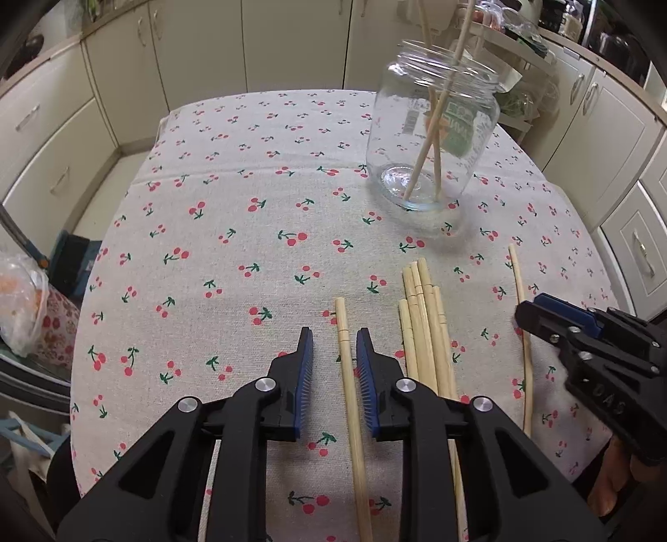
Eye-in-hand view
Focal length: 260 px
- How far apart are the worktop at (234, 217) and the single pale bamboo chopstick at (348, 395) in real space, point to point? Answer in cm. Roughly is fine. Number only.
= 14
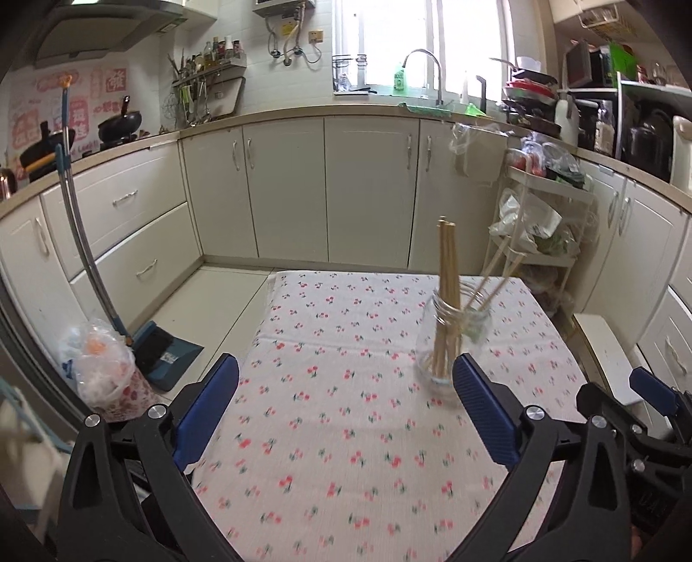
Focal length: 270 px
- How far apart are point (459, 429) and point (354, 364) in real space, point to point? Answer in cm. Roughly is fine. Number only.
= 16
